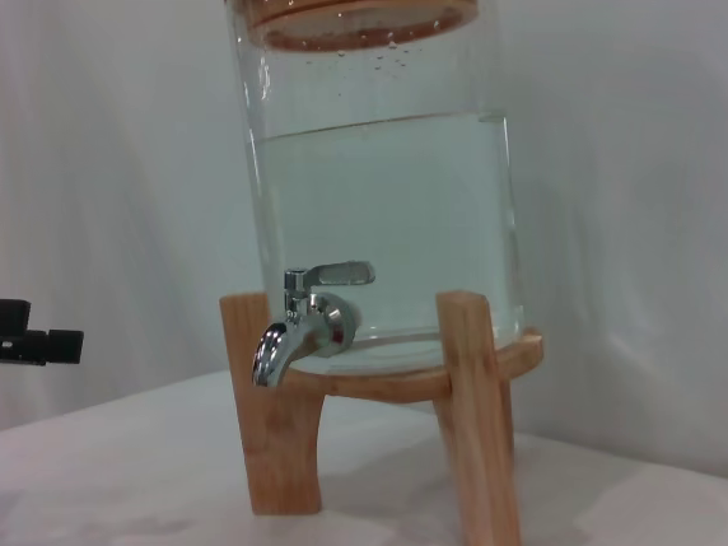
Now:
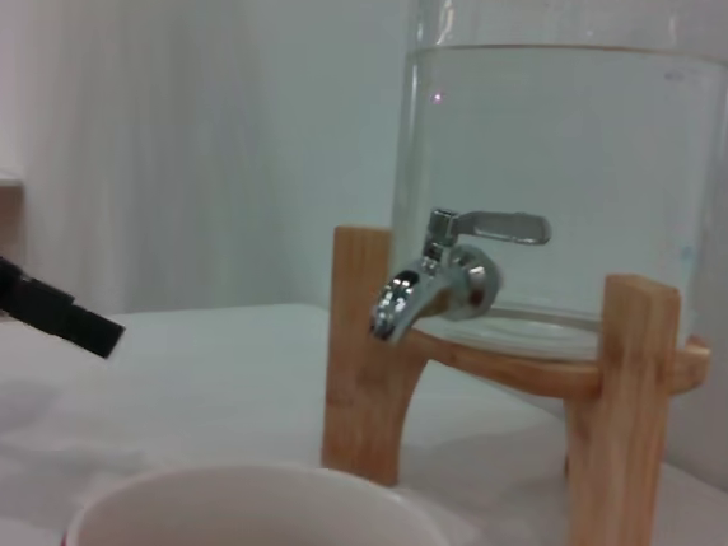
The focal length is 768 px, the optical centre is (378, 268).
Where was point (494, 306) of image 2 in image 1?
[356, 338]
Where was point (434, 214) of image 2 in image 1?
[287, 274]
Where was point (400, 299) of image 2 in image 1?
[273, 349]
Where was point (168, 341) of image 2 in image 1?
[99, 434]
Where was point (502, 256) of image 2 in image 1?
[353, 296]
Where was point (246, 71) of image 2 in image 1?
[127, 166]
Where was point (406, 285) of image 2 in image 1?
[276, 336]
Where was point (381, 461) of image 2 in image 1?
[303, 493]
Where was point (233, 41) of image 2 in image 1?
[109, 140]
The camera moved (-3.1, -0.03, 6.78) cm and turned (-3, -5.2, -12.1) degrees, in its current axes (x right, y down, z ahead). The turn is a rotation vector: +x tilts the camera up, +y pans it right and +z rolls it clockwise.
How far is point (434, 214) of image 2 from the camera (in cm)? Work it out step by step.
In image 1: (287, 274)
Lens distortion: small
Corrected for the turn = (287, 274) rotated by (3, 5.2, 12.1) degrees = (362, 222)
Disparity in x = 362 − 434 = -72 px
Pixels from centre = 362 − 378 = -16 px
Depth = (focal length × move right − pixels from centre × move ahead) / disparity = (768 × (-3.1) − (-16) × 6.78) / (-72) = (-2380.8 − (-108.48)) / (-72) = -2272.32 / (-72) = 31.6 cm
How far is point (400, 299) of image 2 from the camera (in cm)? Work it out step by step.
In image 1: (273, 349)
Lens distortion: small
Corrected for the turn = (273, 349) rotated by (3, 5.2, 12.1) degrees = (333, 292)
Disparity in x = 333 − 400 = -67 px
Pixels from centre = 333 − 378 = -45 px
Depth = (focal length × move right − pixels from centre × move ahead) / disparity = (768 × (-3.1) − (-45) × 6.78) / (-67) = (-2380.8 − (-305.1)) / (-67) = -2075.7 / (-67) = 31.0 cm
